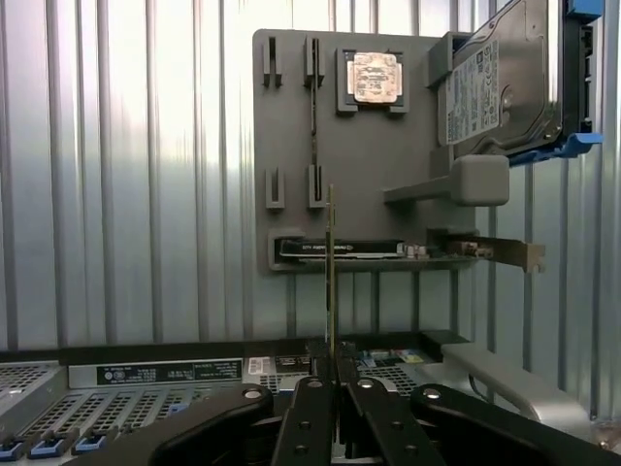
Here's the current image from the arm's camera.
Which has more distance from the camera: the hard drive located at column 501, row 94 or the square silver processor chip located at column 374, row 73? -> The square silver processor chip
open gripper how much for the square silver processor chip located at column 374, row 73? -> Approximately 1.9 in
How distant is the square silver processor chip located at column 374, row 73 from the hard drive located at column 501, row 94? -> Approximately 4.6 in
